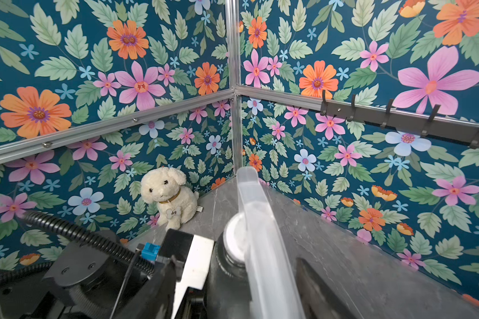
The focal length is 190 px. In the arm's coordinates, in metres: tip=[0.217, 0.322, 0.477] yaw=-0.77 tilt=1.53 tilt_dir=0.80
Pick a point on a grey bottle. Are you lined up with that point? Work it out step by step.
Grey bottle: pixel (224, 285)
Where the gripper would land if lowered straight down: below the image
Offset right in the image ≈ -0.008 m
Offset up in the image ≈ 0.023 m
Image right, in the arm's axes = (cos(yaw), sin(yaw)) = (cos(-0.77), sin(-0.77)) = (0.718, -0.696)
Image up, in the arm's axes = (-sin(yaw), cos(yaw)) = (0.696, 0.718)
Move = offset right * image right + offset up * image up = -0.008 * (0.718, -0.696) + 0.023 * (0.696, 0.718) = (0.010, 0.022) m
Goal = tip + move = (0.217, 0.322) + (0.010, 0.022) = (0.227, 0.344) m
Length of the move = sqrt(0.010^2 + 0.022^2) = 0.024 m
Lined up (within 0.02 m)? 0.024 >= 0.02, so no
